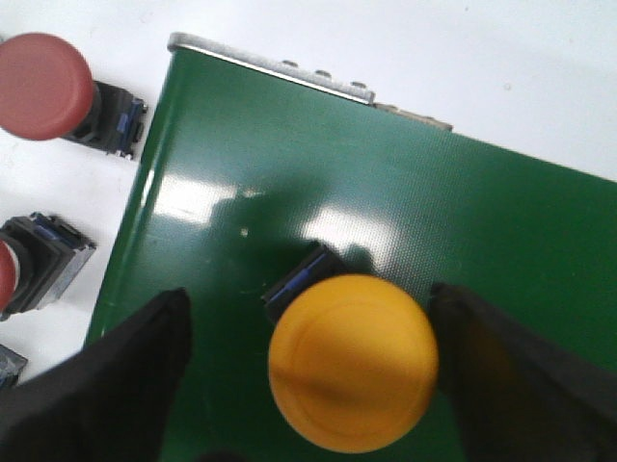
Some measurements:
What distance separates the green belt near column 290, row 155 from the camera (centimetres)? 18.0 centimetres
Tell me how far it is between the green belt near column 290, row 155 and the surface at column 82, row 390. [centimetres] 12.3 centimetres
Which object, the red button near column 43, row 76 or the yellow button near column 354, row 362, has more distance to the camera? the red button
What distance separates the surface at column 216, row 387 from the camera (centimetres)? 17.7 centimetres
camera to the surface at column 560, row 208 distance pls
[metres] 0.185 metres
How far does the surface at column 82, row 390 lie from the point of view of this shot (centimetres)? 6.8 centimetres
